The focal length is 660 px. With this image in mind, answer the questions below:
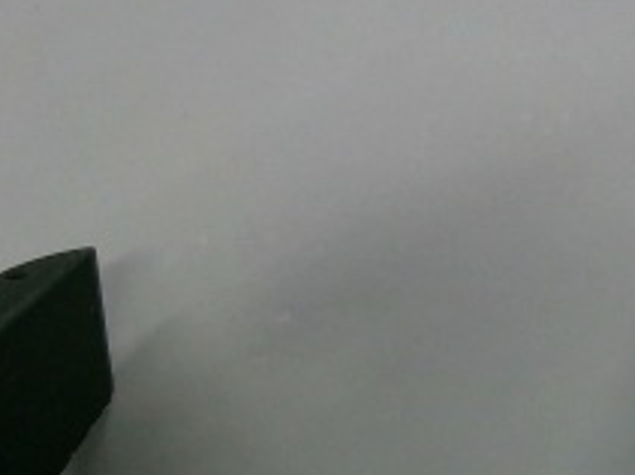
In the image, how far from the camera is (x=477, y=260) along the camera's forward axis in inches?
4.11

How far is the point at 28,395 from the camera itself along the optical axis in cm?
7.0

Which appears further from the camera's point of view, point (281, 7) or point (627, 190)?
point (281, 7)

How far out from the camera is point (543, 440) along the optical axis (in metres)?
0.092

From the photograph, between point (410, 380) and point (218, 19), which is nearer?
point (410, 380)

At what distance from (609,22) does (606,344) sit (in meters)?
0.066

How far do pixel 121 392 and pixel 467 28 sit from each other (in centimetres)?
9.0

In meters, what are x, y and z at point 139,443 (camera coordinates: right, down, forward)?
(-0.025, 0.030, 0.096)

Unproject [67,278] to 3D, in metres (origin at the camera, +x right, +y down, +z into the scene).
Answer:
(-0.029, 0.005, 0.078)

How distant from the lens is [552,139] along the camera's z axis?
0.371 ft

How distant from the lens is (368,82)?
0.397 feet

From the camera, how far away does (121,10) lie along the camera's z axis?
0.133m

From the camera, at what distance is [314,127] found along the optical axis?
0.385 feet

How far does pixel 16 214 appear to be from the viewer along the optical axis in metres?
0.114

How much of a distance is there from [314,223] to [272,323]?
0.018 m

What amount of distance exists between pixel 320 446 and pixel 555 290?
44 mm

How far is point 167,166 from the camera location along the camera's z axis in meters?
0.116

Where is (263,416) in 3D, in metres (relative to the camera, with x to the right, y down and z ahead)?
(-0.008, 0.026, 0.097)

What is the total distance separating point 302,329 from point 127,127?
0.050 meters

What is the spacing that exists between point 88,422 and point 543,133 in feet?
0.281

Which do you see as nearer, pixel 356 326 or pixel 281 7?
pixel 356 326
